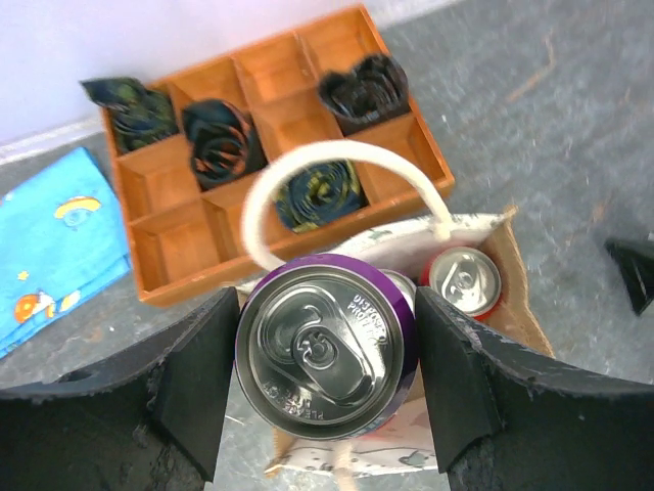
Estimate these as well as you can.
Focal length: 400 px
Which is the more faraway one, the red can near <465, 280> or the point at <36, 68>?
The point at <36, 68>.
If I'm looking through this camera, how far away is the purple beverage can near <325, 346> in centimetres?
12.6 cm.
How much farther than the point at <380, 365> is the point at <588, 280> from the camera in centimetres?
28.5 cm.
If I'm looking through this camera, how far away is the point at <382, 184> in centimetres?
46.0 cm.
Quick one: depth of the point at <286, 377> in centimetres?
12.7 cm.
